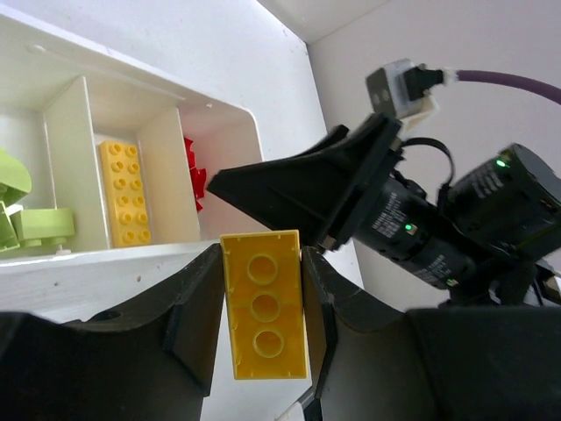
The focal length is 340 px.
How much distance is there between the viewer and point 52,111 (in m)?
0.26

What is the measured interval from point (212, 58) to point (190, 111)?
0.21 m

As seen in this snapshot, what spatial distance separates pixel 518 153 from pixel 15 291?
343mm

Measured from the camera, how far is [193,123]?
1.162ft

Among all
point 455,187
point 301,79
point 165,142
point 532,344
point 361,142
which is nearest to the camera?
point 532,344

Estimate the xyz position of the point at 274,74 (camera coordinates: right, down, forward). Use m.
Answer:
(-0.015, -0.269, 0.651)

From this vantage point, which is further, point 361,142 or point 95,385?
point 361,142

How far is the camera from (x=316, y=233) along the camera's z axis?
22.2cm

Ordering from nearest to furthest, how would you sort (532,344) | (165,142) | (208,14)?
(532,344) → (165,142) → (208,14)

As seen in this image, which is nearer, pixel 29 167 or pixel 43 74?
pixel 43 74

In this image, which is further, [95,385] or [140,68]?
[140,68]

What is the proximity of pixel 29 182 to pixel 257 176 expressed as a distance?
0.496ft

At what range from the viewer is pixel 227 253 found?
5.36 inches

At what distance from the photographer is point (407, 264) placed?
264 millimetres

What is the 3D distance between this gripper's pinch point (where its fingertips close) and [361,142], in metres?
0.11

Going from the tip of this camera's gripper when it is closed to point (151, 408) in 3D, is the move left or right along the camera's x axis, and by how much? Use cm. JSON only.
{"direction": "left", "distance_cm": 2.0}

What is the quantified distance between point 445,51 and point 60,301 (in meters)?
0.80

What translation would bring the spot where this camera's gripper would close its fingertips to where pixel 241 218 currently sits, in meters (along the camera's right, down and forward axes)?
(-0.039, -0.013, 0.222)

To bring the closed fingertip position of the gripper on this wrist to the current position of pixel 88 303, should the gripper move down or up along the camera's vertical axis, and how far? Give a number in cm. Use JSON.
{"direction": "down", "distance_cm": 5.3}

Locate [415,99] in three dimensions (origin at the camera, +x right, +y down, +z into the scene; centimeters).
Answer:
(9.7, -8.4, 24.8)

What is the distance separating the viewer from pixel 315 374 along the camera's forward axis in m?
0.10

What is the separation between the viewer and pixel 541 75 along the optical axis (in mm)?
629

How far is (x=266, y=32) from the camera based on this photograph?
2.178 ft

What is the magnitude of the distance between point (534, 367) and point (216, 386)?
0.38 meters

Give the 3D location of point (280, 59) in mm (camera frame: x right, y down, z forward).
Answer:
(-3, -317, 692)

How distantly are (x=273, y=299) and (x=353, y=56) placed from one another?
2.696ft

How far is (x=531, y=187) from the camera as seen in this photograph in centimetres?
20.2
